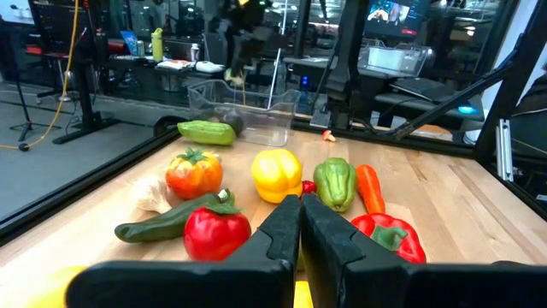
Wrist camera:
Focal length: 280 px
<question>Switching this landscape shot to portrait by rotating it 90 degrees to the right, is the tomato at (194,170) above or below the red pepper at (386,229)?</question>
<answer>Above</answer>
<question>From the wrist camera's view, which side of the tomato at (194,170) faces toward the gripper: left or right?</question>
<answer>Right</answer>
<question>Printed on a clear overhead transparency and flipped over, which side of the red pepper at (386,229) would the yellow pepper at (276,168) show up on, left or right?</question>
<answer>Right</answer>
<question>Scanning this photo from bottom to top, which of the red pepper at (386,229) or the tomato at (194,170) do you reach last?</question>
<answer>The tomato</answer>
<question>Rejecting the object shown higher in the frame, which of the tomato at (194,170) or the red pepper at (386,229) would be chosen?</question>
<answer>The red pepper</answer>
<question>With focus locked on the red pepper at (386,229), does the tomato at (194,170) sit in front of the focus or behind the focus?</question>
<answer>Behind the focus</answer>
